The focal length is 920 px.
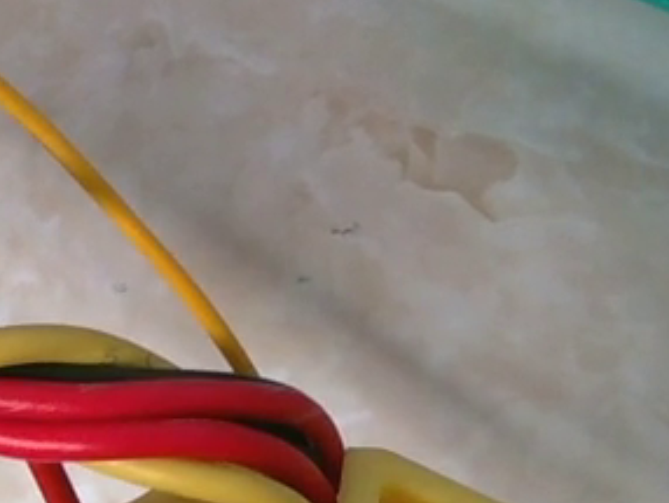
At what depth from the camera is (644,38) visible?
1.017ft

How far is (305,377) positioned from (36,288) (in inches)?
4.45

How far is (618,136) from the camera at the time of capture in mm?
299

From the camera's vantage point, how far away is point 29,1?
406 millimetres

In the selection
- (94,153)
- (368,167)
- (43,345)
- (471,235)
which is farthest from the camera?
(94,153)

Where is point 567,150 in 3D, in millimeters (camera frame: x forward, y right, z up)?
(303, 77, 34)

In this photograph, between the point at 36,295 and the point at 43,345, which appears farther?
the point at 36,295

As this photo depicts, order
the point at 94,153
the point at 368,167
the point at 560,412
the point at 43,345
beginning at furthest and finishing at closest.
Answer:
the point at 94,153 → the point at 368,167 → the point at 560,412 → the point at 43,345

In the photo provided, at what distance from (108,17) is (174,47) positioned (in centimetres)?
4.0

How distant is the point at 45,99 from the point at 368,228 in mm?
158

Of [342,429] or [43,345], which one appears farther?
[342,429]

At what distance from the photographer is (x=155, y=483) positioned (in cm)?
7.7

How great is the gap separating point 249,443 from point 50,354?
0.018 meters

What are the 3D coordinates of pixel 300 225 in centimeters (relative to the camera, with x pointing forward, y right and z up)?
(32.1, -1.2, 1.0)

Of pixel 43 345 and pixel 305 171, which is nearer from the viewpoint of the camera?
pixel 43 345

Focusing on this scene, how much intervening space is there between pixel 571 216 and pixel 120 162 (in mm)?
171

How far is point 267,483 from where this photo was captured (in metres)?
0.079

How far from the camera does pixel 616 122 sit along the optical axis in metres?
0.302

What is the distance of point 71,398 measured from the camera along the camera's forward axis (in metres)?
0.075

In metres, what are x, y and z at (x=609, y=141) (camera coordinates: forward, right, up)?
(0.300, 0.090, 0.036)

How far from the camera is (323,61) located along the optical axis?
0.345 metres

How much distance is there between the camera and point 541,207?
0.298 metres

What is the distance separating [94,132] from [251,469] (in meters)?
0.305
